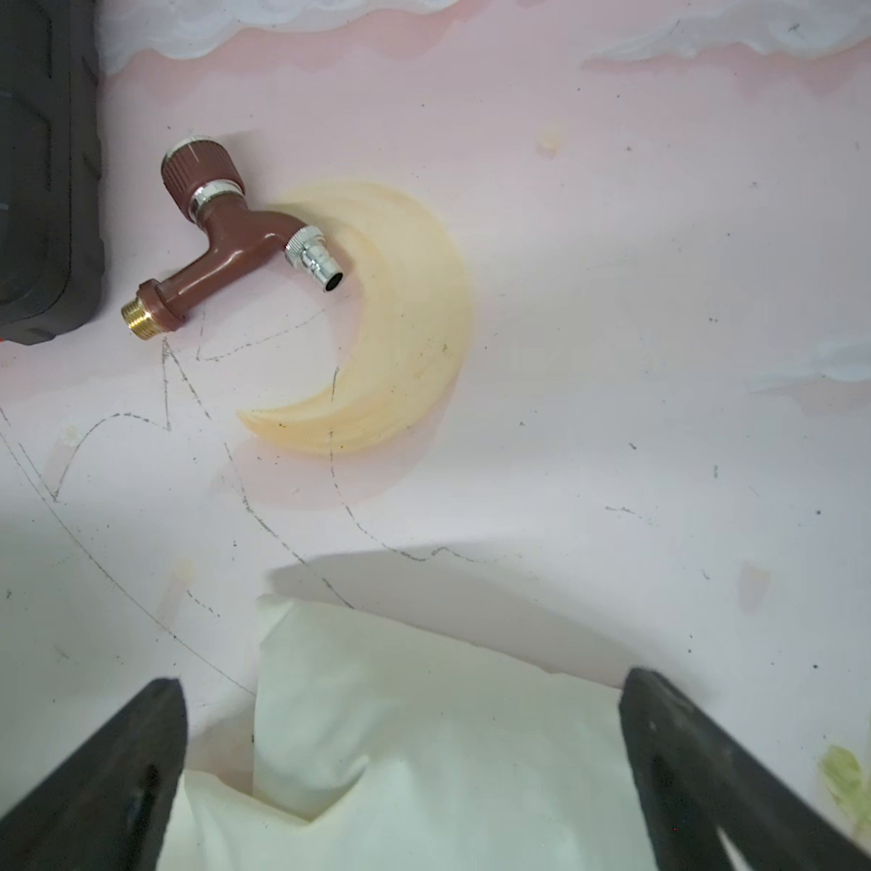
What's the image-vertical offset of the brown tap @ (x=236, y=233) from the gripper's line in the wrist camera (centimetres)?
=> up: 5.7 centimetres
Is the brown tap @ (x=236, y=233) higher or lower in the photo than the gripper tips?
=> higher
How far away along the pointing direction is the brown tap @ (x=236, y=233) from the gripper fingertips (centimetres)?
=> 21.4 centimetres
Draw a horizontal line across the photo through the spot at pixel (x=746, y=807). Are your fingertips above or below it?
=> above
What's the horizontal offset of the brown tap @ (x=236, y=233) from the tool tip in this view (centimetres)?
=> left: 9.0 centimetres
